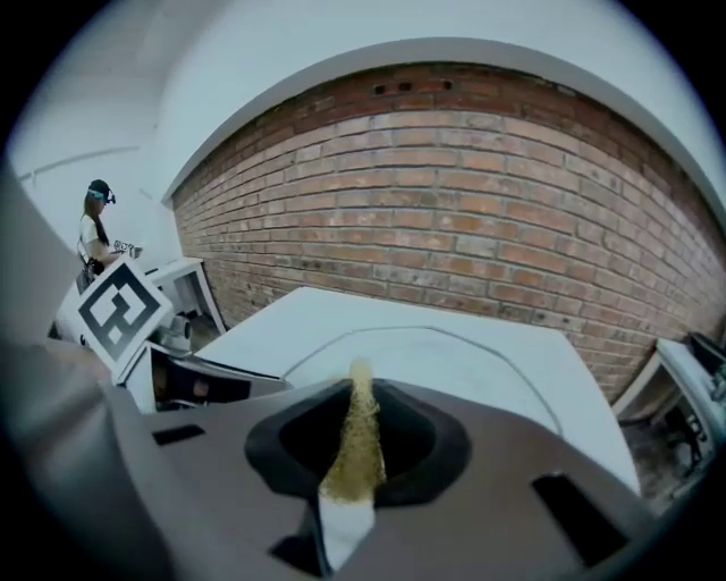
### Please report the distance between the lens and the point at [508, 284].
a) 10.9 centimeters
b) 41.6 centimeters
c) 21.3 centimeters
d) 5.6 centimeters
b)

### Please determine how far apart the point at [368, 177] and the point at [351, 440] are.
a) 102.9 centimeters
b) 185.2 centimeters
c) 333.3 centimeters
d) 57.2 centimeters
d)

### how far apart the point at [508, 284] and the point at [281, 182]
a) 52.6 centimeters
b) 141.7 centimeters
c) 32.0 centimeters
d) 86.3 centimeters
d)

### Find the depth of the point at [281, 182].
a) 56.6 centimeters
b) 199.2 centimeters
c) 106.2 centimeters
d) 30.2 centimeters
a)

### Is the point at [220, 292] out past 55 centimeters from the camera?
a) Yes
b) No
a)

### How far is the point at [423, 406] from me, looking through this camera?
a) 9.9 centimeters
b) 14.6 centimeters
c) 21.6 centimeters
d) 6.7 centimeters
d)

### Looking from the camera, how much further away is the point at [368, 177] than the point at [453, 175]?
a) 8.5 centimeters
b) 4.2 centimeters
a)

